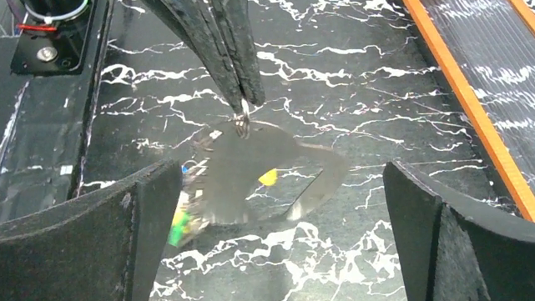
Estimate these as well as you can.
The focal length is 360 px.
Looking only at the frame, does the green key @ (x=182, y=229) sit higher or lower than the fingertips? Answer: lower
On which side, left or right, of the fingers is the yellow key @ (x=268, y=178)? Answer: left
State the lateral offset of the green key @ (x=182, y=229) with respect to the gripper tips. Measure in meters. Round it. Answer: 0.10 meters to the left
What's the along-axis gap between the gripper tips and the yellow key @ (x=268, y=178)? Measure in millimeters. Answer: around 107 millimeters
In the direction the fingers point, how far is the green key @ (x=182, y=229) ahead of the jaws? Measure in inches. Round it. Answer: around 2 inches
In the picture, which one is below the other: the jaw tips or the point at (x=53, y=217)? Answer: the point at (x=53, y=217)
